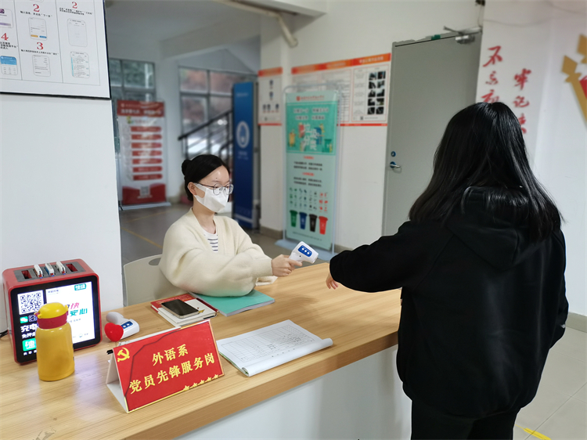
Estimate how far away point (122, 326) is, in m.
1.42
